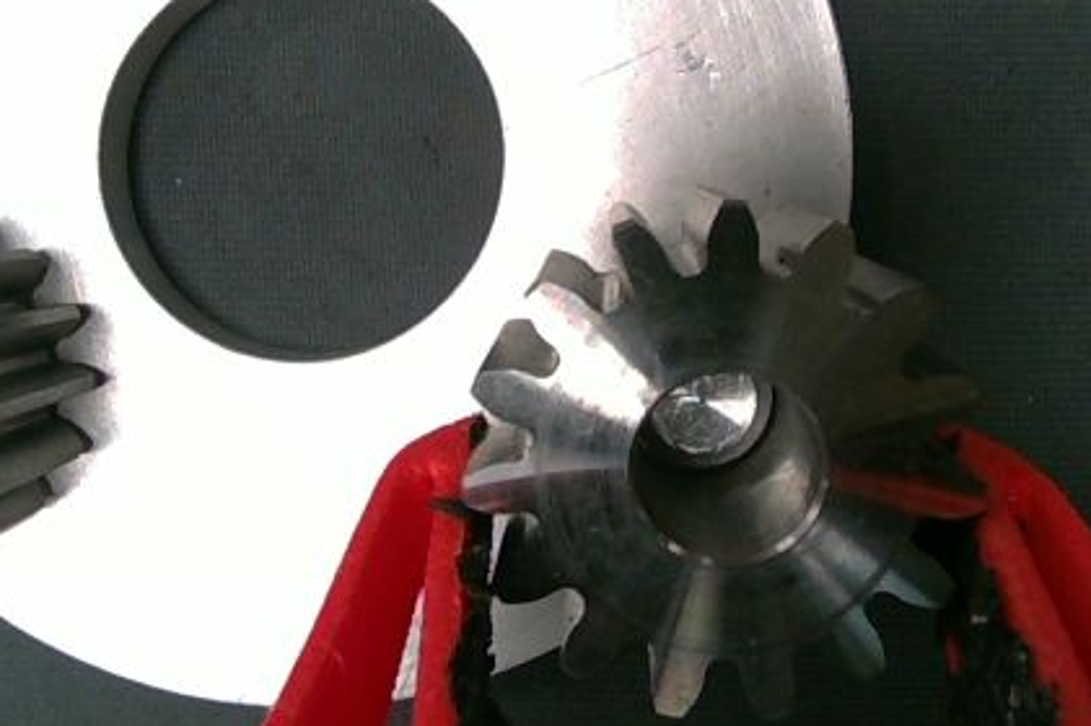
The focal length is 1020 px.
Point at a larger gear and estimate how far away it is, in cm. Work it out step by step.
Pixel: (711, 457)
Edges: (475, 460), (952, 460)
Span in pixels = 952 - 475 = 477 px
Real span: about 3.8 cm
Distance = focal length * real span / span in pixels = 1020 * 3.8 / 477 = 8.1 cm
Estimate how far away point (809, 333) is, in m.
0.078
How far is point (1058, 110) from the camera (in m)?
0.136
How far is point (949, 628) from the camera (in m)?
0.085
